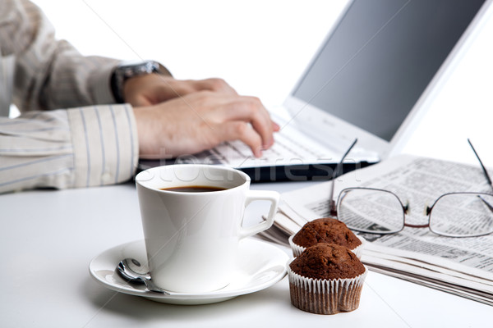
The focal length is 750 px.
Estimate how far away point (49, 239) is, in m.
0.686
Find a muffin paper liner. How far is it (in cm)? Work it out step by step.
Pixel: (325, 293)
Endpoints: (289, 291), (361, 293)
Size in the image = sqrt((361 - 289)**2 + (293 - 291)**2) = 72 px
Real size ~ 5.2 cm
Distance = focal length * real size / size in the image = 750 * 5.2 / 72 = 54.2 cm
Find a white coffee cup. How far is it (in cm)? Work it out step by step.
Pixel: (196, 225)
Endpoints: (172, 290), (218, 166)
Size in the image = sqrt((218 - 172)**2 + (290 - 166)**2) = 132 px
Real size ~ 9.6 cm
Distance = focal length * real size / size in the image = 750 * 9.6 / 132 = 54.5 cm
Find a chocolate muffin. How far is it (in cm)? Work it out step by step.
Pixel: (326, 280)
Endpoints: (289, 284), (366, 275)
Size in the image = sqrt((366 - 289)**2 + (284 - 275)**2) = 78 px
Real size ~ 5.6 cm
Distance = focal length * real size / size in the image = 750 * 5.6 / 78 = 53.8 cm
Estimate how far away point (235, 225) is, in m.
0.549
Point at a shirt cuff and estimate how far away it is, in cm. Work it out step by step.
Pixel: (103, 144)
Endpoints: (103, 184), (104, 105)
Size in the image = sqrt((104 - 103)**2 + (184 - 105)**2) = 79 px
Real size ~ 9.1 cm
Distance = focal length * real size / size in the image = 750 * 9.1 / 79 = 86.4 cm
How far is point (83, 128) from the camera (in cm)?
84.1
